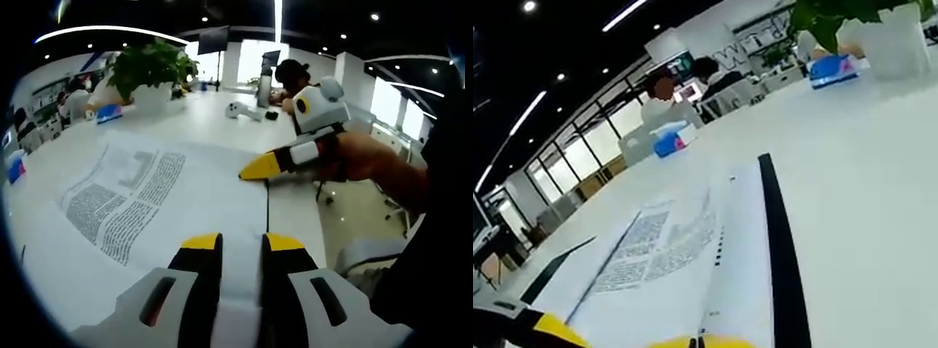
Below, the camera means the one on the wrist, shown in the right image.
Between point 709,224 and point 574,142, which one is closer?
point 709,224

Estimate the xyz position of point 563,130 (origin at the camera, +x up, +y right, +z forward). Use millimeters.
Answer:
(1061, -3098, 5352)

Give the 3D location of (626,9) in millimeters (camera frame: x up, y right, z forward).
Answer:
(2406, -1074, 3223)

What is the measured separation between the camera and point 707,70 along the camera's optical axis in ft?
7.52

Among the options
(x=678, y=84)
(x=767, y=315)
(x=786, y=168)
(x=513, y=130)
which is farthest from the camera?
(x=513, y=130)

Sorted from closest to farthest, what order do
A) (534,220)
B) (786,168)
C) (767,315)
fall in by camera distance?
(767,315) < (786,168) < (534,220)

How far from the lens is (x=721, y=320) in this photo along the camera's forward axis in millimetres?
127

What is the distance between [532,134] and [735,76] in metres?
5.05

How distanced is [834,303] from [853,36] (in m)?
0.49

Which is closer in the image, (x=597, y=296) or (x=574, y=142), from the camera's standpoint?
(x=597, y=296)

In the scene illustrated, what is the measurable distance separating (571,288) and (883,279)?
32.2cm

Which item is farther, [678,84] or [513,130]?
[513,130]

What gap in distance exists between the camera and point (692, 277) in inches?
7.00

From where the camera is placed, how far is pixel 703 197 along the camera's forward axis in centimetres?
33.2

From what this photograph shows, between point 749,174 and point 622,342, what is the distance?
0.772 ft

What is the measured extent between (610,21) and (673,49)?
68.81 inches

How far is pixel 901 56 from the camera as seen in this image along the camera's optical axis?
0.35 metres

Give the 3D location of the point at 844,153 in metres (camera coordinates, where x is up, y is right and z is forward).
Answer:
(0.025, 0.134, 0.237)

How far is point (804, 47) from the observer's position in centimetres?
208.1

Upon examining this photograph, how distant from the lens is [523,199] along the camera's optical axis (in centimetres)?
512.4

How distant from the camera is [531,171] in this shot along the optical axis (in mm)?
5257

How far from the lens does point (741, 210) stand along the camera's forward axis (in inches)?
9.80

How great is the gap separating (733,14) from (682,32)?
104.6 cm
